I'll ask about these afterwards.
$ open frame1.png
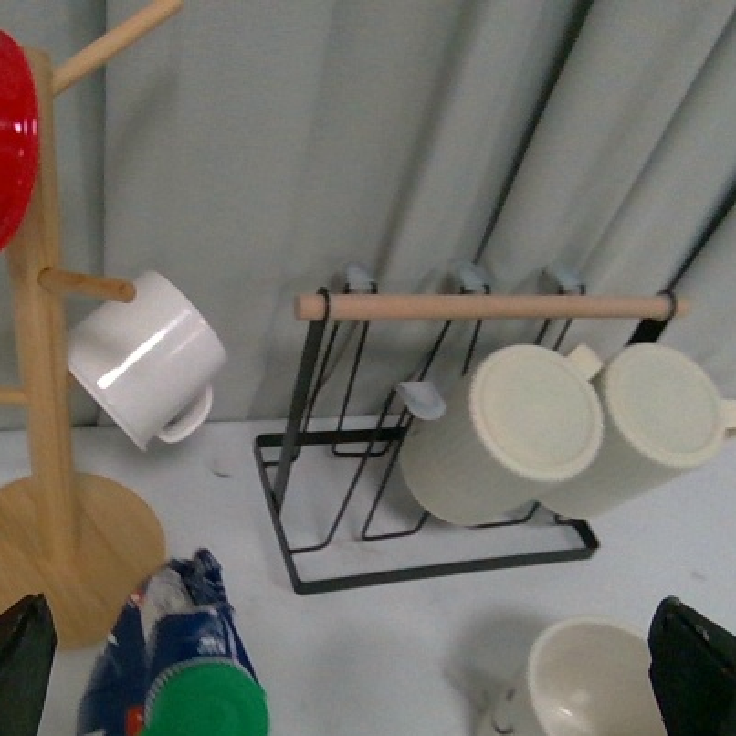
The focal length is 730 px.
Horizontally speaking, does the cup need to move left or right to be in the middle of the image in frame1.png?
right
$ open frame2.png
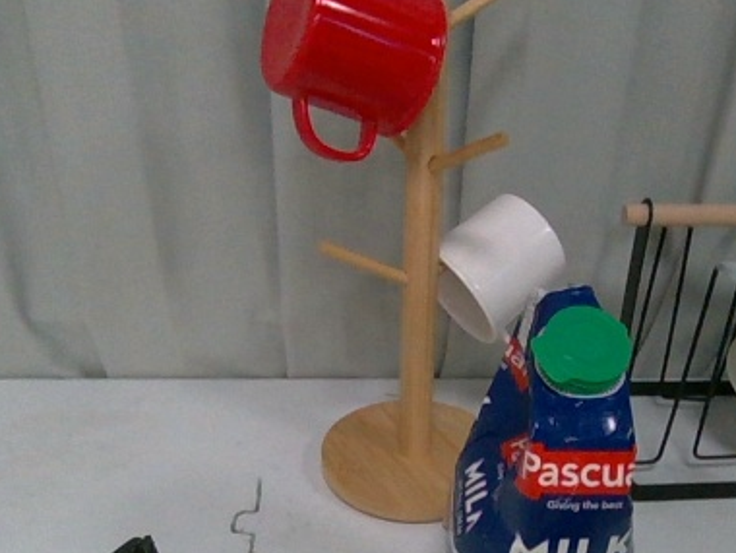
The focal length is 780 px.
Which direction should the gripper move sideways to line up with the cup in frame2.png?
right
